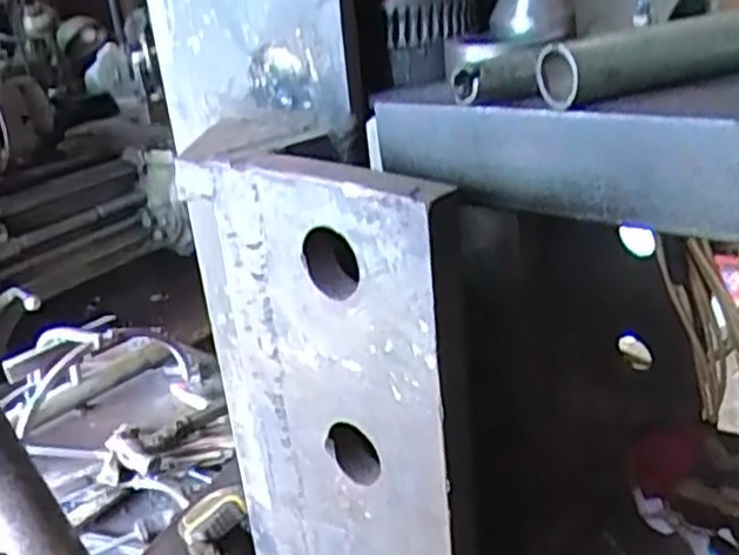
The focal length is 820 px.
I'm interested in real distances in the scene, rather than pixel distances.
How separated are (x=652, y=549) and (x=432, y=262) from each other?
18.25 inches

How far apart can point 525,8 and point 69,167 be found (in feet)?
7.033

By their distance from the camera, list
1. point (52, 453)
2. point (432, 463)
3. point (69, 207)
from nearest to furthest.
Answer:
1. point (432, 463)
2. point (52, 453)
3. point (69, 207)

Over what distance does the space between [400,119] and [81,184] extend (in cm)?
212.5

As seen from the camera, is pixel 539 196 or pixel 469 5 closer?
pixel 539 196

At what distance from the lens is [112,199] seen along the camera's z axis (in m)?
2.439

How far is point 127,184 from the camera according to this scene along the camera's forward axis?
8.166 feet

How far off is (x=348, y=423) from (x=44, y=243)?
2098mm

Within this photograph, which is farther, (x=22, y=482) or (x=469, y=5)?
(x=22, y=482)

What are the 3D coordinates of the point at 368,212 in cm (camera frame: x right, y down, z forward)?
(0.0, -2.5, 31.4)

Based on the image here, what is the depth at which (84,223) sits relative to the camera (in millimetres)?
2333

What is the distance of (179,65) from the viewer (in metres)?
0.492

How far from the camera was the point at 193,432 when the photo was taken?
0.911 m

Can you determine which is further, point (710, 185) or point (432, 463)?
point (432, 463)

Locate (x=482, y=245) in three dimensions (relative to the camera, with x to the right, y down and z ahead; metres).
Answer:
(0.077, -0.022, 0.562)

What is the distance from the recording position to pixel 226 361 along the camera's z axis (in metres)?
0.564

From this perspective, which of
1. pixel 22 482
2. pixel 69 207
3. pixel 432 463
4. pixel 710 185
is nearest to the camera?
pixel 710 185

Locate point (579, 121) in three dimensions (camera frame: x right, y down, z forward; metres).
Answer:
(0.087, -0.064, 0.339)

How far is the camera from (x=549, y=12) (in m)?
0.458

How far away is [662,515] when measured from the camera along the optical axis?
0.499 metres

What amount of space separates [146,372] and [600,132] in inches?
32.58

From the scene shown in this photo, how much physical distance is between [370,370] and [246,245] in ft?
0.268

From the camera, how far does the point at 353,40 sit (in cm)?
42.0
